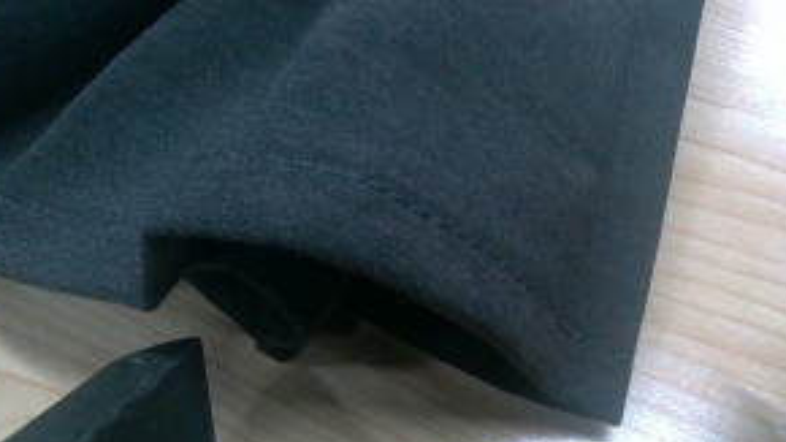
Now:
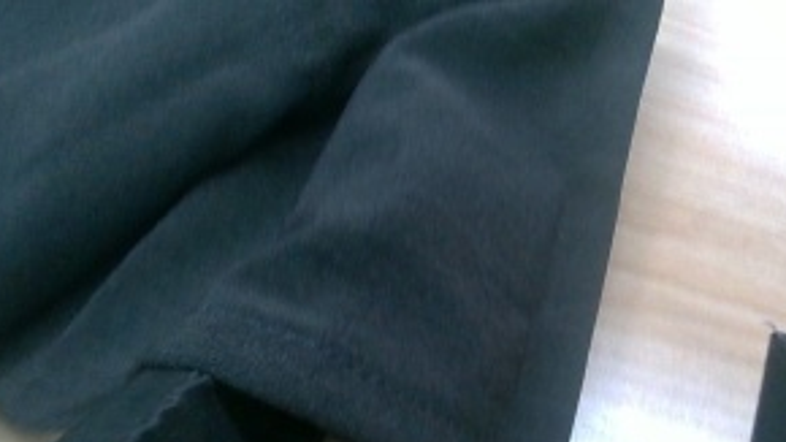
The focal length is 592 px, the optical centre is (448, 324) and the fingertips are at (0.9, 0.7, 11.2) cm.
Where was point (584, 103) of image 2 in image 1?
out of view
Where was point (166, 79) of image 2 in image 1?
out of view
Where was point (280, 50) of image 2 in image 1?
out of view
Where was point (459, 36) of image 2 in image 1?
out of view
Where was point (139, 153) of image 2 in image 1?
out of view
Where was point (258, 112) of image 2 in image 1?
out of view
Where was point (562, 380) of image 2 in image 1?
[635, 249]
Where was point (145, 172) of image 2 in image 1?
out of view
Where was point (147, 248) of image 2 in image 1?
[132, 55]
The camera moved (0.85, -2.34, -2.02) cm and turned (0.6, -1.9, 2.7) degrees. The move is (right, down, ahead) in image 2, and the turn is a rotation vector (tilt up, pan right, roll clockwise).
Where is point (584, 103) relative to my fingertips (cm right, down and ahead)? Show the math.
Match in image 1: out of view, so can't triangulate
Depth ≈ 14.2 cm
Right of the camera = (x − centre x) × depth ÷ focal length = (584 − 448) × 14.2 ÷ 592 = 3.3 cm
Down from the camera = (y − centre y) × depth ÷ focal length = (103 − 324) × 14.2 ÷ 592 = -5.3 cm
From the fingertips = (right, down, depth) − fingertips = (3.3, -5.3, 14.2) − (0.9, 0.7, 11.2) = (2.4, -6.0, 3.0) cm
Between the fingers? no
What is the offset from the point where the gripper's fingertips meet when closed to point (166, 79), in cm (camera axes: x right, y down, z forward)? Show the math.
Match in image 1: out of view, so can't triangulate
Depth ≈ 13.6 cm
Right of the camera = (x − centre x) × depth ÷ focal length = (166 − 448) × 13.6 ÷ 592 = -6.5 cm
Down from the camera = (y − centre y) × depth ÷ focal length = (79 − 324) × 13.6 ÷ 592 = -5.6 cm
From the fingertips = (right, down, depth) − fingertips = (-6.5, -5.6, 13.6) − (0.9, 0.7, 11.2) = (-7.4, -6.3, 2.4) cm
Between the fingers? no
